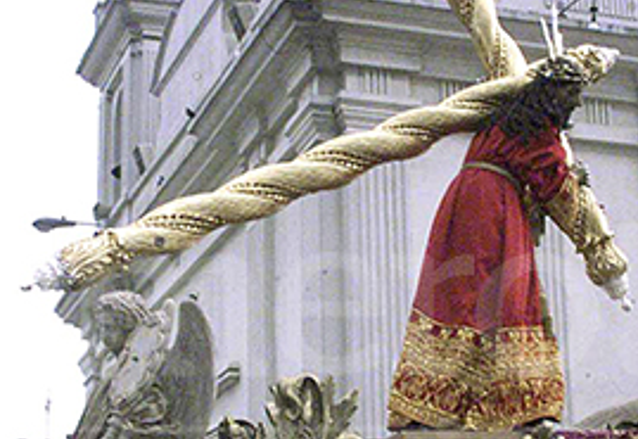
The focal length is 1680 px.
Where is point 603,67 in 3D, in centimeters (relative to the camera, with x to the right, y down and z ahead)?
(180, -96, 1066)

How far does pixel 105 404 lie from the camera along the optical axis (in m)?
9.04

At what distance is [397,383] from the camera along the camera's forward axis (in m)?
10.0

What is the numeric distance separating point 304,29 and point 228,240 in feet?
11.1

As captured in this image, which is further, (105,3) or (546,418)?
(105,3)

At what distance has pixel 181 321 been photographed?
9.03 m

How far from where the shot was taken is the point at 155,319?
30.6 ft

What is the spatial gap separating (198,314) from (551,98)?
2823 mm

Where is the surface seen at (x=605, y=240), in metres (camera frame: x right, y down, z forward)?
(1.81, 0.13, 10.53)

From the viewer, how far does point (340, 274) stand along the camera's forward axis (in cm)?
1618

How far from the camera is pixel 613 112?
57.4ft

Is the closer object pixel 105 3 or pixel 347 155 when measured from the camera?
pixel 347 155

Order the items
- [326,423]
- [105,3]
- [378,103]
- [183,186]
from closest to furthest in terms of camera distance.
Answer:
[326,423]
[378,103]
[183,186]
[105,3]

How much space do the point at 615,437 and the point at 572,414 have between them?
20.3ft

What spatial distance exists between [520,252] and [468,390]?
0.90m

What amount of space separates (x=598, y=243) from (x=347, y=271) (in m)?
5.82

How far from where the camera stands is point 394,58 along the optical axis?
54.9 ft

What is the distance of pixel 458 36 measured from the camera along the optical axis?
55.3ft

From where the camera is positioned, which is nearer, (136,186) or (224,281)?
(224,281)

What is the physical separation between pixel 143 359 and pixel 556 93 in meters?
3.09

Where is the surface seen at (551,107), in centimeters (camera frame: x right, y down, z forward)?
(143, -68, 1036)

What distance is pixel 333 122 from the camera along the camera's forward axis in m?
16.5

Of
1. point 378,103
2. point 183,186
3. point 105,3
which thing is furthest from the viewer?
point 105,3
